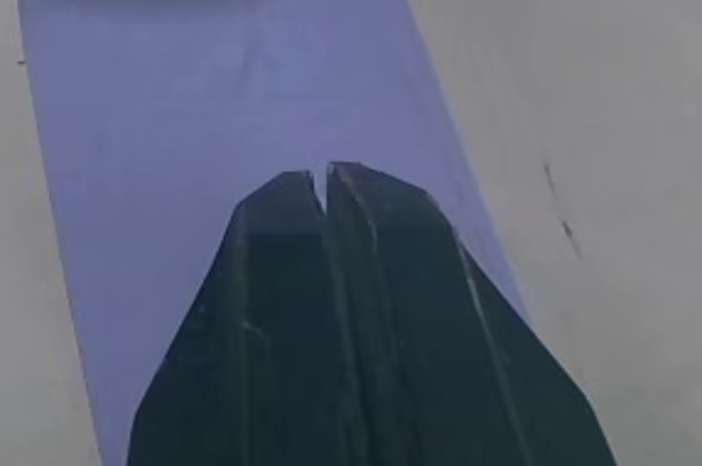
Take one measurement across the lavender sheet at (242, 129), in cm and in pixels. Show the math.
Physical size ~ 4.8 cm
Edges: (51, 203), (427, 59)
Size in pixels = sqrt((427 - 51)**2 + (203 - 59)**2) = 403 px
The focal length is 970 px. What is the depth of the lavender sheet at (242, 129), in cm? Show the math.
Depth = focal length * physical size / size in pixels = 970 * 4.8 / 403 = 11.6 cm
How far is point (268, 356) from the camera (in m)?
0.067
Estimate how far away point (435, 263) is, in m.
0.075
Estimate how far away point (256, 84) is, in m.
0.114
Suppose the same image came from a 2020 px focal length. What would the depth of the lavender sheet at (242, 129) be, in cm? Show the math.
Depth = focal length * physical size / size in pixels = 2020 * 4.8 / 403 = 24.1 cm
